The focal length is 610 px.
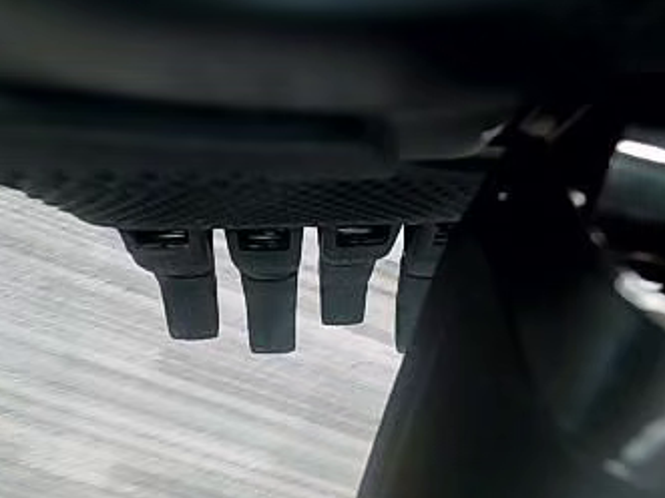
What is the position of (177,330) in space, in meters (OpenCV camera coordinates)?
(-0.044, 0.024, 0.170)

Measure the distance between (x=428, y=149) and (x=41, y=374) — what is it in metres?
0.557

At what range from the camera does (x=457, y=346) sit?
0.069 m

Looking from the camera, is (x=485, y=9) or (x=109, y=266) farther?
(x=109, y=266)

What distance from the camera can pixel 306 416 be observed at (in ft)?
1.940

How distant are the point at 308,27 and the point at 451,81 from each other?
0.014m

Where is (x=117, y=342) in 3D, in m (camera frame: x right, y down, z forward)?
(-0.201, 0.088, 0.556)

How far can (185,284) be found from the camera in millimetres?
145

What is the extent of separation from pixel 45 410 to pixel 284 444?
22.2 centimetres

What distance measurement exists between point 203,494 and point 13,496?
0.167m

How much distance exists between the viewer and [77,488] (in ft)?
1.747

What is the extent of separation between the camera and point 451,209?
91mm

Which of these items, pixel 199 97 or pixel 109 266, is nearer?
pixel 199 97

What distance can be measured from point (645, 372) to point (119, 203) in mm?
68

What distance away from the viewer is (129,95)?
6.0cm

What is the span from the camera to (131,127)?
2.47 inches

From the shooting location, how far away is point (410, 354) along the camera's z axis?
79mm

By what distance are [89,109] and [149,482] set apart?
559mm

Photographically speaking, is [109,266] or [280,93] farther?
[109,266]

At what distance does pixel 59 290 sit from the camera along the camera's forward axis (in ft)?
1.807

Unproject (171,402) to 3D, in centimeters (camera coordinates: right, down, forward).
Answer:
(-15.3, 14.6, 56.1)
